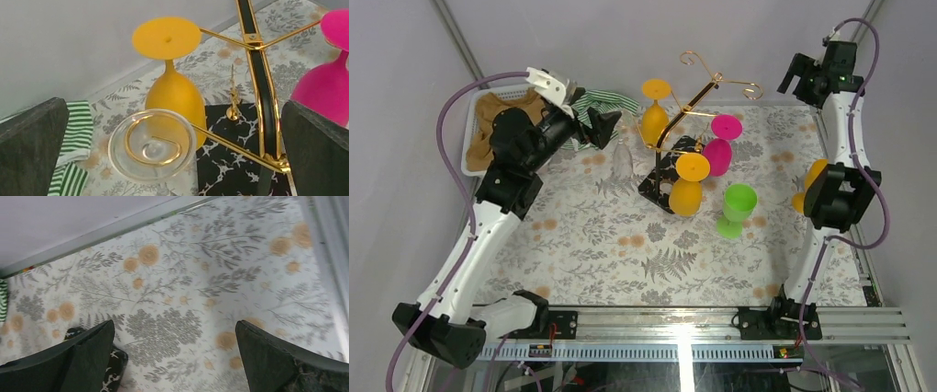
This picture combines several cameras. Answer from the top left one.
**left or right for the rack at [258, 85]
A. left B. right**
B

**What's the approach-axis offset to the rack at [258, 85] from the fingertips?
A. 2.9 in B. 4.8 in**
B

